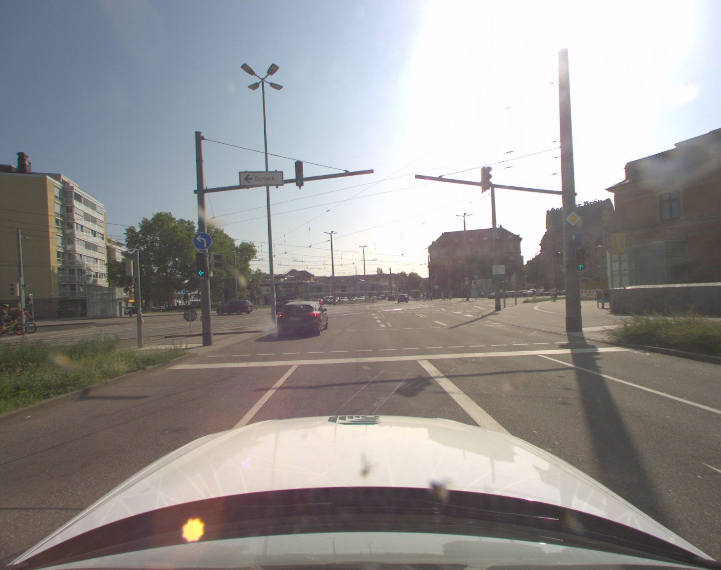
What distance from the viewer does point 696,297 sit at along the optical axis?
1484 cm

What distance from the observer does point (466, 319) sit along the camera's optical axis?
65.4 feet

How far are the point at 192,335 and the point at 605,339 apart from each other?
16012 millimetres

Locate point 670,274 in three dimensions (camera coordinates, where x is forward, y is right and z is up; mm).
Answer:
(21722, 20598, 641)

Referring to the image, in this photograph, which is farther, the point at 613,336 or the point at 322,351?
the point at 613,336

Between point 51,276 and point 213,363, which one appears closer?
point 213,363

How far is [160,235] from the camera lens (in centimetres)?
6155

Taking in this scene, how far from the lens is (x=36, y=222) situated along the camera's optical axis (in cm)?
4830

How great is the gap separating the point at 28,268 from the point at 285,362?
64.9m

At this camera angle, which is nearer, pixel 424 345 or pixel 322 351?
pixel 322 351

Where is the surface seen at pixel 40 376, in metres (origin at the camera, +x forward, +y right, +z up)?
(4.84, -5.19, -1.46)

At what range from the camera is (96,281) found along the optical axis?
60.7 m

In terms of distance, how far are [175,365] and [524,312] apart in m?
21.9

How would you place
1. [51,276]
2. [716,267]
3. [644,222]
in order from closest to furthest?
[716,267], [644,222], [51,276]

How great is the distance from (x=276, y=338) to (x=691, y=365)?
11.6 meters

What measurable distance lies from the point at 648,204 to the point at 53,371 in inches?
1616

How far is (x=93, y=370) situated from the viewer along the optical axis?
5.84 meters

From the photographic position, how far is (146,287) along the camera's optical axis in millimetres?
60205

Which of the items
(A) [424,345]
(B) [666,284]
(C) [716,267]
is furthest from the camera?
(C) [716,267]

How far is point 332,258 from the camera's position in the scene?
2351 inches

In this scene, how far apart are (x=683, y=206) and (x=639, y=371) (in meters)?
32.0

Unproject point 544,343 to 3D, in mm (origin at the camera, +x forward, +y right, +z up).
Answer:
(9931, 5719, -1813)

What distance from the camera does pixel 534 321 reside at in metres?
16.9
